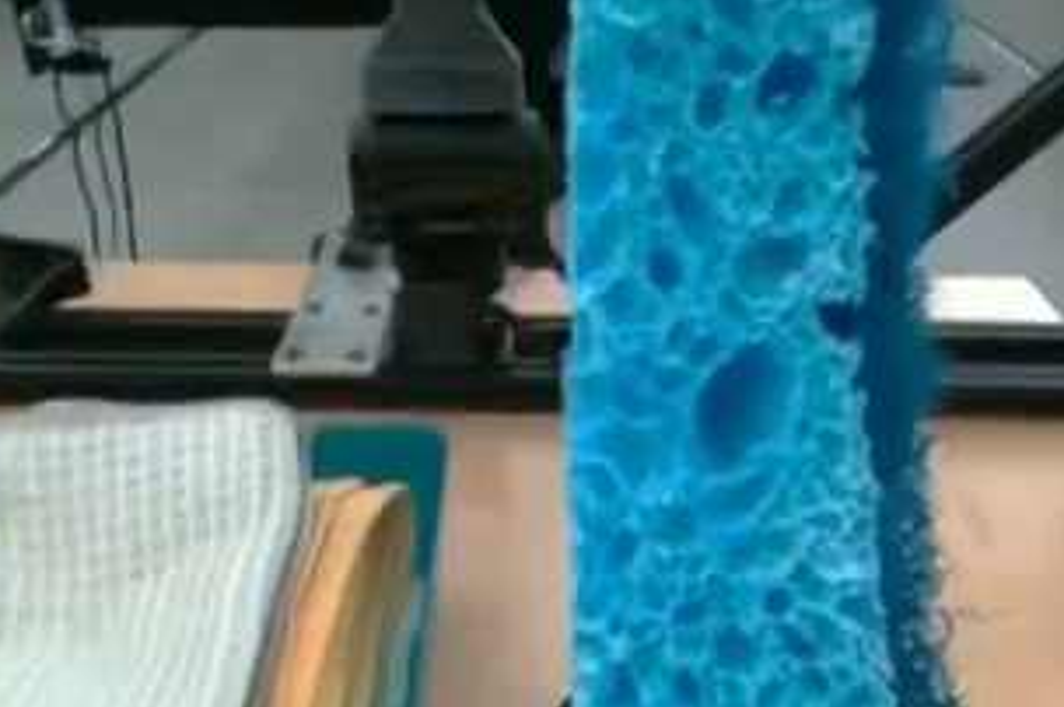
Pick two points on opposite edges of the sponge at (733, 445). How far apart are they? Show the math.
Actual size ≈ 1.9 cm
Endpoints: (571, 452), (921, 437)
Size in pixels = √((921 − 571)² + (452 − 437)²) = 350 px
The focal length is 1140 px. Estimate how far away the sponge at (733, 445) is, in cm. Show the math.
Depth = focal length × actual size ÷ size in pixels = 1140 × 1.9 ÷ 350 = 6.2 cm
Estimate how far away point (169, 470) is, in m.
0.343
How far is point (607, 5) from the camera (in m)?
0.061
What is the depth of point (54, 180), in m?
3.086
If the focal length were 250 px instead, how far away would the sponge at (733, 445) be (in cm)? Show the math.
Depth = focal length × actual size ÷ size in pixels = 250 × 1.9 ÷ 350 = 1.4 cm
